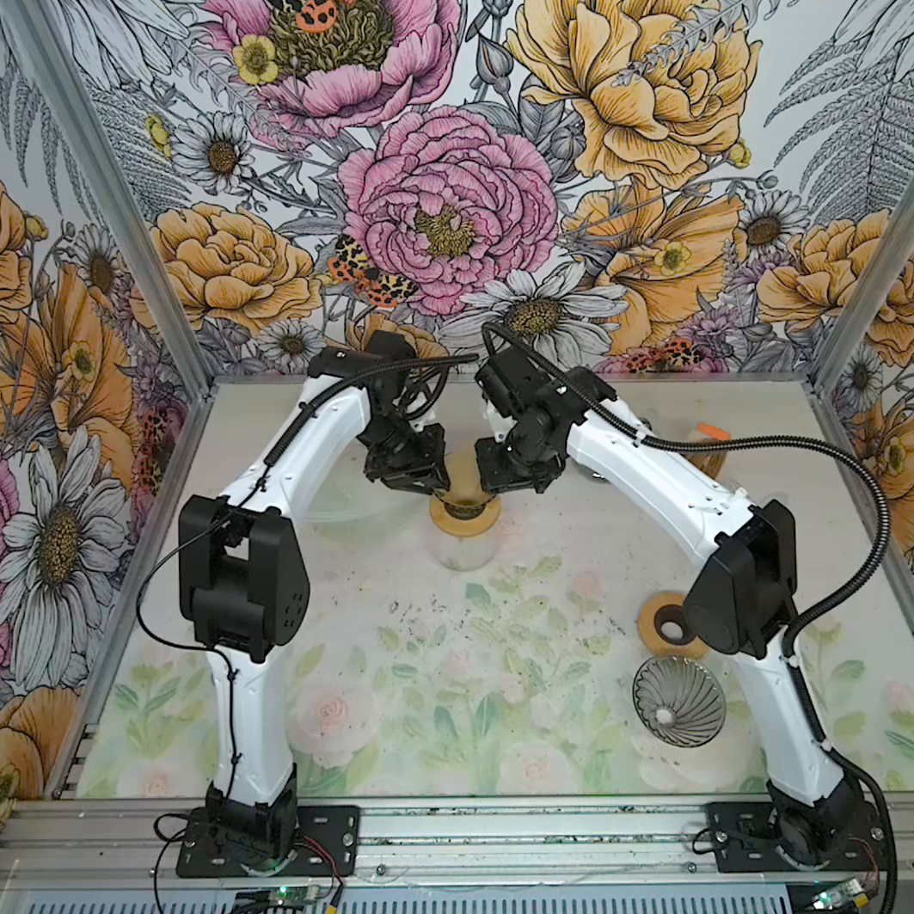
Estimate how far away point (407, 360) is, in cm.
79.6
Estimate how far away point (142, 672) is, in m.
0.88
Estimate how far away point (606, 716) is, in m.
0.85
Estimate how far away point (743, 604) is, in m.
0.56
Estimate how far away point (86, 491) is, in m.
0.93
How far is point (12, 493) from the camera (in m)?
0.79
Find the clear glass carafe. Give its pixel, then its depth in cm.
(462, 554), 100.5 cm
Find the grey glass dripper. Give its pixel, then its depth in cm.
(678, 697), 82.9 cm
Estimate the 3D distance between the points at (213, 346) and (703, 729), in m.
1.04
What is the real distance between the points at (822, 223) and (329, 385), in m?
0.85
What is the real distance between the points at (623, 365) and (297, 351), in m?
0.63
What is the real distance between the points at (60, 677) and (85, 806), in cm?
17.1
